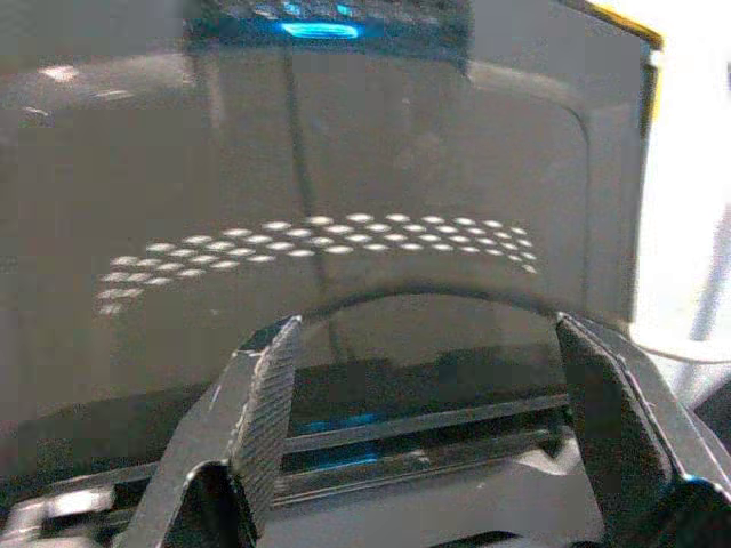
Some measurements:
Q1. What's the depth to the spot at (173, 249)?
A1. It's 24.0 cm away.

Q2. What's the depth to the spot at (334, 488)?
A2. It's 30.0 cm away.

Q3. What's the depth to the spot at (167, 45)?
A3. It's 21.6 cm away.

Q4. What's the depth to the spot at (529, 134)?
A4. It's 28.6 cm away.

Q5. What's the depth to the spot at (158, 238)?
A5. It's 23.6 cm away.

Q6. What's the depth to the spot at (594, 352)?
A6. It's 9.0 cm away.

